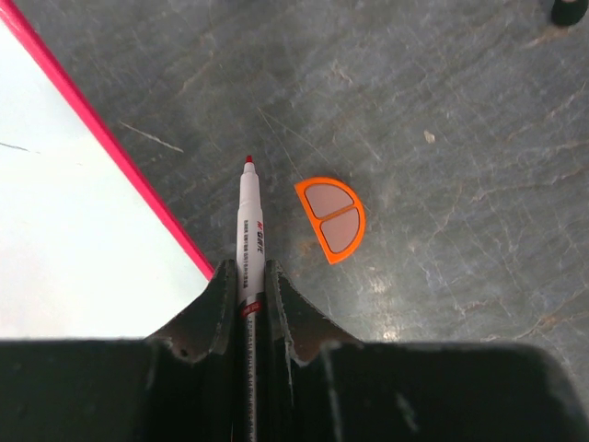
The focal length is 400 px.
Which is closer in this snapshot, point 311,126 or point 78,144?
point 78,144

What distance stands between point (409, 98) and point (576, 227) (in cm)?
15.1

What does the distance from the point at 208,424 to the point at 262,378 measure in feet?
0.13

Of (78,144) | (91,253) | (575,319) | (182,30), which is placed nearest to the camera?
(78,144)

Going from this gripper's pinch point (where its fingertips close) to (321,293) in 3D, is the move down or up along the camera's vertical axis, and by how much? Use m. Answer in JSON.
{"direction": "down", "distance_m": 0.040}

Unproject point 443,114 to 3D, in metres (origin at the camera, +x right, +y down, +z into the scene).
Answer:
(0.112, -0.081, 0.313)

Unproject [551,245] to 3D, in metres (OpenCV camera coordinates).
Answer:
(0.184, 0.018, 0.303)

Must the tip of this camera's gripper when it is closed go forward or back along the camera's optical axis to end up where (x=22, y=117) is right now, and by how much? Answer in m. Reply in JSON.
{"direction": "forward", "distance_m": 0.019}

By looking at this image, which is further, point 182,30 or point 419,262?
point 182,30

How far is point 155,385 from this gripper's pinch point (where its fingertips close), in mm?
111

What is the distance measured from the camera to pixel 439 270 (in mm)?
311

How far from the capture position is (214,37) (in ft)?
1.10

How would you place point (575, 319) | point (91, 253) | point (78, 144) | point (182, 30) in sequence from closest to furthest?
point (78, 144)
point (91, 253)
point (575, 319)
point (182, 30)

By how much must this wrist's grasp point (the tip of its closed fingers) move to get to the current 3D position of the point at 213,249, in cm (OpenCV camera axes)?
(-5.4, 0.6, 18.3)

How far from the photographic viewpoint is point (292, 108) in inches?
12.85

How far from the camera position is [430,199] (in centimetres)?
31.3

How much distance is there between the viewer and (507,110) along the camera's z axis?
30.8cm

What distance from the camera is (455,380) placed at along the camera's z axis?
0.03m

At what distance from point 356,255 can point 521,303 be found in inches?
4.80

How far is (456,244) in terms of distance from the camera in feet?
1.02

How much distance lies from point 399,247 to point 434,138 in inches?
3.42

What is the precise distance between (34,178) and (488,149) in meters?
0.30

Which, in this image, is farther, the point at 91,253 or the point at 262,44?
the point at 262,44

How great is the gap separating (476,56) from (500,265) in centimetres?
15.7

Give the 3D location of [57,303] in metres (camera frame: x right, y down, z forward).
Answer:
(-0.157, 0.055, 0.249)

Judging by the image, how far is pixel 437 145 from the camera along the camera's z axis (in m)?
0.31

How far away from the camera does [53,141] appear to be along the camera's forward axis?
178 mm
